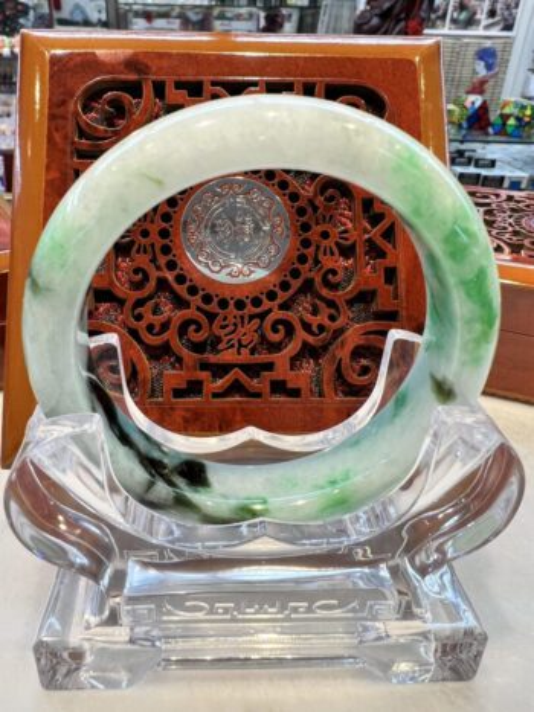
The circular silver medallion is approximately 0.9 inches in width.
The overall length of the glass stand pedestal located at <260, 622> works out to 2.8 inches.
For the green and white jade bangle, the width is 2.8 inches.
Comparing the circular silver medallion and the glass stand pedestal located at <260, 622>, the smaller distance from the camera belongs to the glass stand pedestal.
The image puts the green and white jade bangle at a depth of 6.1 inches.
